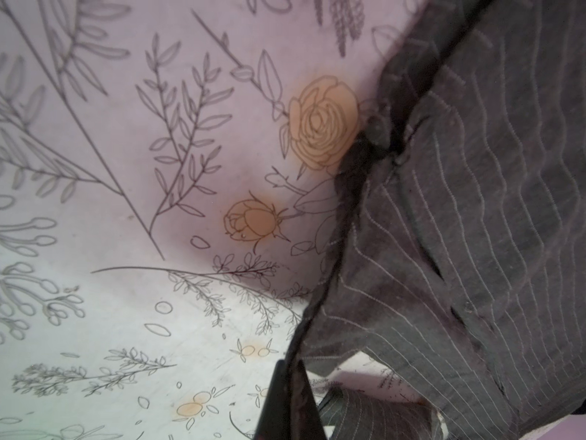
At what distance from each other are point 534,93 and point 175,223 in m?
0.125

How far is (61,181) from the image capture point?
0.067 m

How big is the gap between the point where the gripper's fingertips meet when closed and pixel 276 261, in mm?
40

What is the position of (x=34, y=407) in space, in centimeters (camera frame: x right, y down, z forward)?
(-10.5, 7.1, 9.4)

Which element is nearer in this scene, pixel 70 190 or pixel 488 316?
pixel 70 190

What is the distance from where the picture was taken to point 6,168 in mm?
62

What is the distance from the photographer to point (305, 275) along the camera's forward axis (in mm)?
110

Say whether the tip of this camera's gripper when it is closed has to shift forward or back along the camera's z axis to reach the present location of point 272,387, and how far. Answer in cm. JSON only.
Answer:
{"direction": "back", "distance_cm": 1.7}

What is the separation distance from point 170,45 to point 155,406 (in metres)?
0.141

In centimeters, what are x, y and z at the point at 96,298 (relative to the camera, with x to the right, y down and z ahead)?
(-6.9, 2.6, 8.4)

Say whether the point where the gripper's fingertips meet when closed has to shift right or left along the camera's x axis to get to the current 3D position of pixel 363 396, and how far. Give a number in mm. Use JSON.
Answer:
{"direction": "right", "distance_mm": 54}

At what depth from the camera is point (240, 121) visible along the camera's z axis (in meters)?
0.075

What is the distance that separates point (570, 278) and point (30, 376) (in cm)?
29.7

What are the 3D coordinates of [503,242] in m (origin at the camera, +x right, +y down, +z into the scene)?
(0.098, 0.010, 0.115)

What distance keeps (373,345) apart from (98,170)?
0.491 feet

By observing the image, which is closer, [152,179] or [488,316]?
[152,179]

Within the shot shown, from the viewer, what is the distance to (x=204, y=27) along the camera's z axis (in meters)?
0.063

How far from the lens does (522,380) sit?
22.1 centimetres

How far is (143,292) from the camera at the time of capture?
8.8 cm

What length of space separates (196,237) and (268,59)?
0.188ft

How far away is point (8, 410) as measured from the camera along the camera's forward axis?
0.298 feet

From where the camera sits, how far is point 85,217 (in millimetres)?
72

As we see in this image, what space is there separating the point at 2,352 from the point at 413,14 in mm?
168

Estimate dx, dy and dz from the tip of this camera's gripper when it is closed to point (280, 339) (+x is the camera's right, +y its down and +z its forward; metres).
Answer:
(-0.005, 0.002, 0.032)

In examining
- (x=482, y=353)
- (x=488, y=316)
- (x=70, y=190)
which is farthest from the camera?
(x=482, y=353)

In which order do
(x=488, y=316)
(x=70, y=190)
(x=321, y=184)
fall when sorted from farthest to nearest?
(x=488, y=316) > (x=321, y=184) > (x=70, y=190)

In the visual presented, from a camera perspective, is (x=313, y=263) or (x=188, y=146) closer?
(x=188, y=146)
